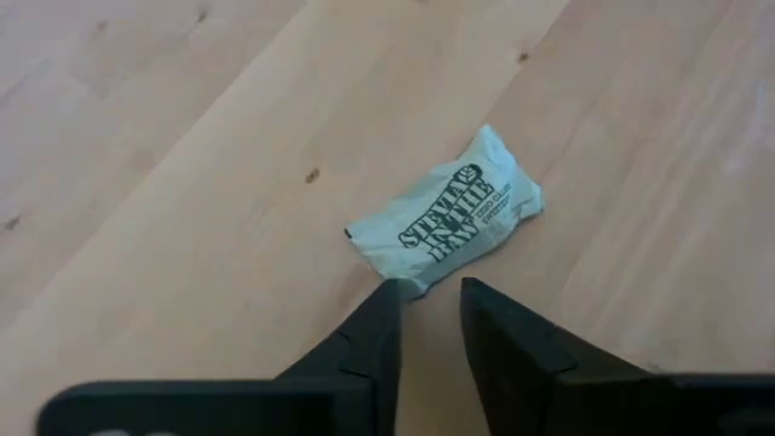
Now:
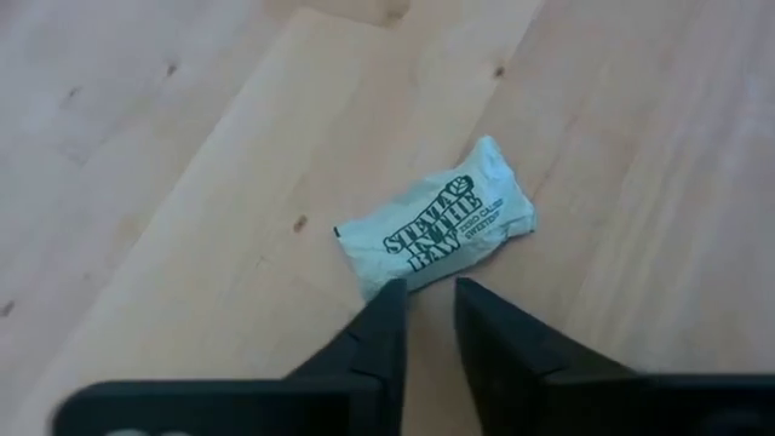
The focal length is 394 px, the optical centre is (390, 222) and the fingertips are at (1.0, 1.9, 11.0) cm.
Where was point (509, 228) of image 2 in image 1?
[521, 210]
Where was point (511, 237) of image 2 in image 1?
[524, 219]
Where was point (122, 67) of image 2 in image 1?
[153, 8]
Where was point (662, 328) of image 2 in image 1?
[646, 321]
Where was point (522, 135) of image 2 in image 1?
[537, 120]
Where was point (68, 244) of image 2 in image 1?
[75, 171]
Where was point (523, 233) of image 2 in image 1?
[534, 213]
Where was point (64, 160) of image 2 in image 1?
[82, 91]
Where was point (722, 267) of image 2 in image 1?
[712, 269]
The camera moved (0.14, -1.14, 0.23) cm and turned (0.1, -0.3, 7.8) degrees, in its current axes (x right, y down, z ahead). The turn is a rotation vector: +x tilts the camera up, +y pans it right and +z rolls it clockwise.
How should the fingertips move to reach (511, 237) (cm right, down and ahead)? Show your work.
Same point in image 1: (524, 219)
Lens distortion: small
With the camera's turn undone = (524, 219) rotated by (-0.1, 0.3, -7.8) degrees = (525, 201)
Shift in y = 201 - 237 = -36 px
Pixels from centre = 201 - 222 = -21 px
Depth = (focal length * move down - pixels from centre * move ahead) / shift = (394 * (-1.14) - (-21) * 0.23) / (-36) = (-449.16 - (-4.83)) / (-36) = -444.33 / (-36) = 12.3 cm
Right of the camera = (x - centre x) * depth / focal length = (511 - 390) * 12.3 / 394 = 3.8 cm
Down from the camera = (y - centre y) * depth / focal length = (237 - 222) * 12.3 / 394 = 0.5 cm
From the fingertips = (right, down, depth) - fingertips = (3.8, 0.5, 12.3) - (1.0, 1.9, 11.0) = (2.8, -1.4, 1.3) cm
Between the fingers? no
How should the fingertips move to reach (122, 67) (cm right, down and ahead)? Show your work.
Same point in image 1: (153, 8)
Lens distortion: small
With the camera's turn undone = (153, 8) rotated by (-0.1, 0.3, -7.8) degrees = (129, 43)
Shift in y = 43 - 67 = -24 px
Pixels from centre = 43 - 222 = -179 px
Depth = (focal length * move down - pixels from centre * move ahead) / shift = (394 * (-1.14) - (-179) * 0.23) / (-24) = (-449.16 - (-41.17)) / (-24) = -407.99 / (-24) = 17.0 cm
Right of the camera: about -11.7 cm
Down from the camera: about -6.8 cm
From the fingertips = (right, down, depth) - fingertips = (-11.7, -6.8, 17.0) - (1.0, 1.9, 11.0) = (-12.7, -8.7, 6.0) cm
Between the fingers? no
